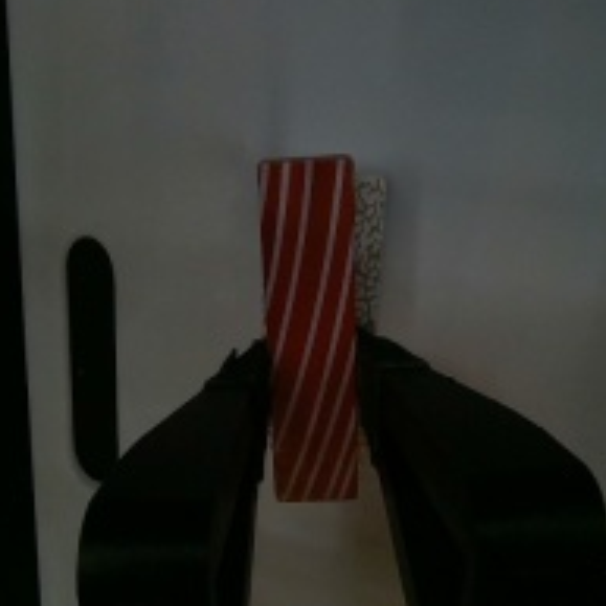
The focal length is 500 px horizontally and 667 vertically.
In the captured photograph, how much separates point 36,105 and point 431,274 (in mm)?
168

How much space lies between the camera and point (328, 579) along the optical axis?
8.08 inches

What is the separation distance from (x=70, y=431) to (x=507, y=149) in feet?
0.67

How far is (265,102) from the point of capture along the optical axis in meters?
0.18

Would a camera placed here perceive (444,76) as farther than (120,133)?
No

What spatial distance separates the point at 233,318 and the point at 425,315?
0.07 metres

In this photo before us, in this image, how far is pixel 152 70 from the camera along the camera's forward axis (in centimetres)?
18.6

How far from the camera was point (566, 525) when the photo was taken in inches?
2.87

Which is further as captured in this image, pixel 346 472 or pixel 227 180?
pixel 227 180

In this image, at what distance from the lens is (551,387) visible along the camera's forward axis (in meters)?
0.17

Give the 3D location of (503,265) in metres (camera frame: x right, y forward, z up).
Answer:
(0.067, 0.168, 0.009)

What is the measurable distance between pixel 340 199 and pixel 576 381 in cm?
10.2

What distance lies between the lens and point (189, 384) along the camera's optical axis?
206 millimetres

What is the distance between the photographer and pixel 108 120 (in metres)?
0.19

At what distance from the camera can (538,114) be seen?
0.16m

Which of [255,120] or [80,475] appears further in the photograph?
[80,475]

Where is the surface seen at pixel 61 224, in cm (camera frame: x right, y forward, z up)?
(-10.4, 20.8, 2.5)

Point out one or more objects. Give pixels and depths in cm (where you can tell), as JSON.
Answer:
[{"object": "striped salmon", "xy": [312, 324], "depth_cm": 12.9}, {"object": "rice", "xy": [375, 240]}]
